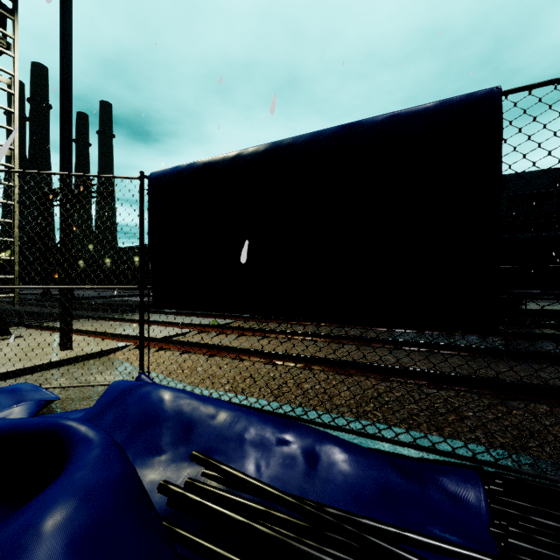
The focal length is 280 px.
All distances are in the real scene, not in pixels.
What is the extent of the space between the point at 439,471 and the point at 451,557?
0.67 metres

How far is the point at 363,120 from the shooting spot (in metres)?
2.64

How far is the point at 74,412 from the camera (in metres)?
3.43

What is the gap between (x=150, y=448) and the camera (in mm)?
2504

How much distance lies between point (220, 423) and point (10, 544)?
1.57 metres

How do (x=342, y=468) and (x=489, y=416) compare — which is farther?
(x=489, y=416)

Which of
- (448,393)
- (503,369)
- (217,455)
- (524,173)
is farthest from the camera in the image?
(524,173)

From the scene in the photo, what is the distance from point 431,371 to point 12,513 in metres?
4.43

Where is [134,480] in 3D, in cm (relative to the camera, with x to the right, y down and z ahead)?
(-87, 119, 166)

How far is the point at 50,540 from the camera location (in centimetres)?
117

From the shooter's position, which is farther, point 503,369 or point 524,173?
point 524,173

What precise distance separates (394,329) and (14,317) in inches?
619

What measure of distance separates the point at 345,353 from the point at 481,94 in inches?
184

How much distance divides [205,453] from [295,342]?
180 inches

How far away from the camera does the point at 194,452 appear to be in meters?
2.23

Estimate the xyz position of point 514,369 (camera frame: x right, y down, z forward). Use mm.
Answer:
(3949, 1508, 4707)

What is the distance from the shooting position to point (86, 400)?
3887 millimetres

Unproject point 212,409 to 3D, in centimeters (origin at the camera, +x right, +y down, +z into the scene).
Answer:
(-67, 127, 276)

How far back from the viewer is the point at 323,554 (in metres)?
1.43

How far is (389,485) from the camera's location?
2.07 meters

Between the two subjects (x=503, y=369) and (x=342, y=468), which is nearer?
(x=342, y=468)

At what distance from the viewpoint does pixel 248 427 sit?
8.42 ft

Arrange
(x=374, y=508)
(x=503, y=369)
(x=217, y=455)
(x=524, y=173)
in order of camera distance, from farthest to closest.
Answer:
1. (x=524, y=173)
2. (x=503, y=369)
3. (x=217, y=455)
4. (x=374, y=508)
